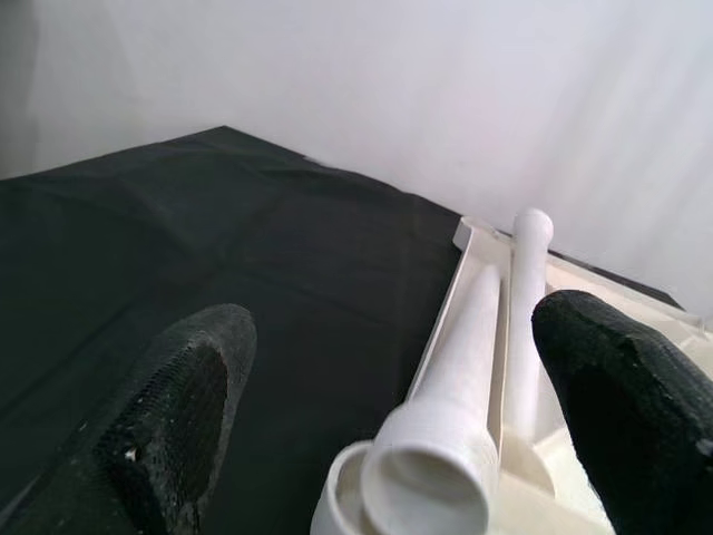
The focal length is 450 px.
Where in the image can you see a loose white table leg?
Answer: (447, 386)
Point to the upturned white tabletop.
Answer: (506, 445)
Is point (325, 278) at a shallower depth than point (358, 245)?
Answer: Yes.
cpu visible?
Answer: No.
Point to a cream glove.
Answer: There isn't a cream glove in this view.
